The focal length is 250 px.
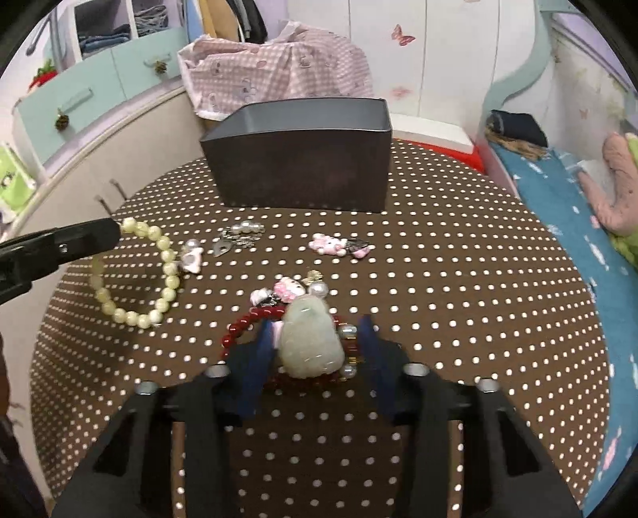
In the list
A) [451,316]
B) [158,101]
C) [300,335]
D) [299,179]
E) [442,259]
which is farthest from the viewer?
[158,101]

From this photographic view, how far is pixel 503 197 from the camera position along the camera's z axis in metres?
0.190

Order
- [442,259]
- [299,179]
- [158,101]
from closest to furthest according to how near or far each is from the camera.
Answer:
1. [442,259]
2. [299,179]
3. [158,101]

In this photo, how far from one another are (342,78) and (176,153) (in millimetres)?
692

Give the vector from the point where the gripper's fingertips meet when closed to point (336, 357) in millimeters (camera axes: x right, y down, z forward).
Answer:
(9, 4, -26)

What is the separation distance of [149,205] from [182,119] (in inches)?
28.31

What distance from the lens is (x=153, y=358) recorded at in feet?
0.412

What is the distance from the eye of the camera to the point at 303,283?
0.498ft

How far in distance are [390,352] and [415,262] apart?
8.4 centimetres

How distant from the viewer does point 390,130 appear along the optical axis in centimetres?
13.3

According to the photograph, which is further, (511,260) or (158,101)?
(158,101)

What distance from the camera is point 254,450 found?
94mm

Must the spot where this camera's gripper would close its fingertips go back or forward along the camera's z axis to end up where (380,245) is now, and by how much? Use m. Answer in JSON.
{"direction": "forward", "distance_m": 0.036}

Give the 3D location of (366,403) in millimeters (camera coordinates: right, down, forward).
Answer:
(25, 67, 105)

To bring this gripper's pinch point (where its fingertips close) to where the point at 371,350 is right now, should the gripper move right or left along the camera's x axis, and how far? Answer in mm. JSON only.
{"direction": "right", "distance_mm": 21}

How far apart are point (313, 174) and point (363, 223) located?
51mm

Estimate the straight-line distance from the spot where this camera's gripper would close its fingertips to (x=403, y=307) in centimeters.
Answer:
5.2

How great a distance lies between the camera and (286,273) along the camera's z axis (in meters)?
0.158

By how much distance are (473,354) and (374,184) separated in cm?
12.8

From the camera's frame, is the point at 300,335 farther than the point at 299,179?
No

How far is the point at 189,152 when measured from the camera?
795mm

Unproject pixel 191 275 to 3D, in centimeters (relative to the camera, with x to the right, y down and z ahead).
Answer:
(-9.0, 0.7, 16.5)

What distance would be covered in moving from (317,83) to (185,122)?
50.0cm

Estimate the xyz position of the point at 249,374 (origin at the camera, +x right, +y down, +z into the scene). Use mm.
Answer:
(-22, 38, 77)

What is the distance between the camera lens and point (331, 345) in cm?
10.5

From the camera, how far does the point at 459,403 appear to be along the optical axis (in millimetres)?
60

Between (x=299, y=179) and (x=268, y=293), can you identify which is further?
(x=299, y=179)
